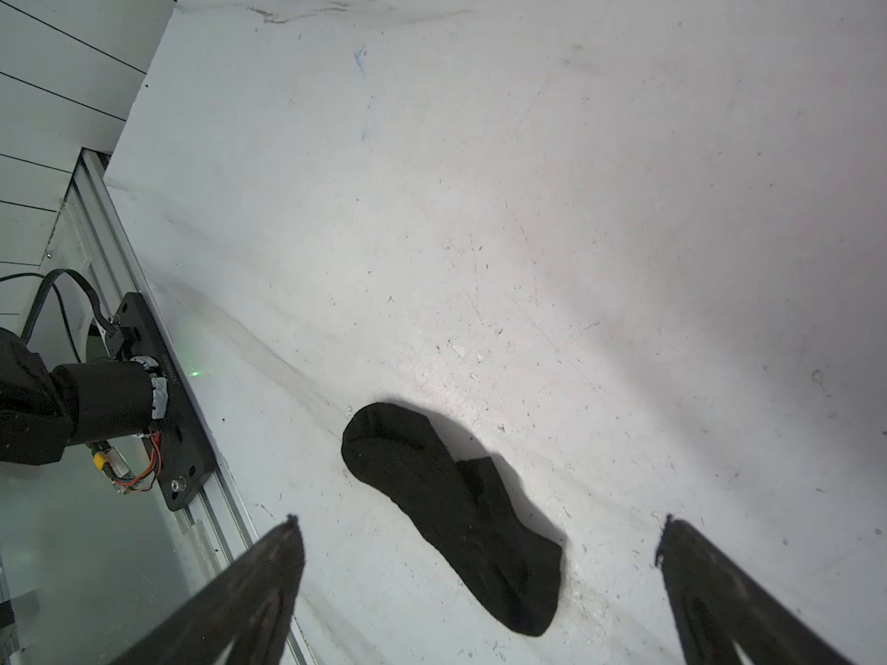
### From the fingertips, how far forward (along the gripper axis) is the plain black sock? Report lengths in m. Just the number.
0.08

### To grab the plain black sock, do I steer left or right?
left

